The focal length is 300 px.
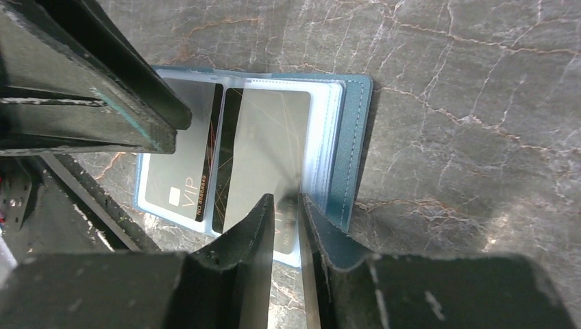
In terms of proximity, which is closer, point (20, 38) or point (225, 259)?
point (225, 259)

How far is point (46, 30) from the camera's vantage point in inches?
4.39

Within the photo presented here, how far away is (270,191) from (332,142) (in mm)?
44

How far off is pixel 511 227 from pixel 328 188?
0.076 meters

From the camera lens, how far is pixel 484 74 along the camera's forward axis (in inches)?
4.77

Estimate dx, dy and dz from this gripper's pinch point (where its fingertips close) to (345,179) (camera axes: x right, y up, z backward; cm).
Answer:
(2.9, 1.0, 0.5)

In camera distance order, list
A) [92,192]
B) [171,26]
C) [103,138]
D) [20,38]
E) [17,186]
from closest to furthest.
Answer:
[20,38], [103,138], [171,26], [92,192], [17,186]

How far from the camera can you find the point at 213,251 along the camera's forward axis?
0.251 feet

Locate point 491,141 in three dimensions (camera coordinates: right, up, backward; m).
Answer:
(0.082, 0.010, -0.119)

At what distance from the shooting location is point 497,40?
0.119 m

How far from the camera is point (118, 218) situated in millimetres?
260

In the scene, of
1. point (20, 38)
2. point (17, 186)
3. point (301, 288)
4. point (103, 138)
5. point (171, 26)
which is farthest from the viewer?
point (17, 186)

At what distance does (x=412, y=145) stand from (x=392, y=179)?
18mm

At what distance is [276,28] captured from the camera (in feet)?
0.569

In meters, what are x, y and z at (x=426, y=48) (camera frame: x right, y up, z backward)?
(0.062, 0.053, -0.133)

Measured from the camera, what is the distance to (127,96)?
131 mm

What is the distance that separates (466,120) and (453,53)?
30 mm

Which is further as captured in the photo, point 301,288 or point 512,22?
point 301,288

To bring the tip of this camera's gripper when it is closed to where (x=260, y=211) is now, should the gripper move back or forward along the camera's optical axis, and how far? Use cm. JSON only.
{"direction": "back", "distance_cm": 3.5}

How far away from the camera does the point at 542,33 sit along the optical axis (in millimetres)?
112

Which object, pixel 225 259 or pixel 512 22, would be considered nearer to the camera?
pixel 225 259

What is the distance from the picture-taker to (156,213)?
0.210 metres

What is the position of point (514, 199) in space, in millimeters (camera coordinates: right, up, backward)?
(88, -13, -115)

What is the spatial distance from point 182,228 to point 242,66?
11.7 centimetres

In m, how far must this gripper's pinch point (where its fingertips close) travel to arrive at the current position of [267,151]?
0.030

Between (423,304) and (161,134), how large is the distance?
0.139 metres

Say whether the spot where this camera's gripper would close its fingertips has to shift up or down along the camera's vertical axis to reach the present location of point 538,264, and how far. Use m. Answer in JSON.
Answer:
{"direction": "down", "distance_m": 0.020}
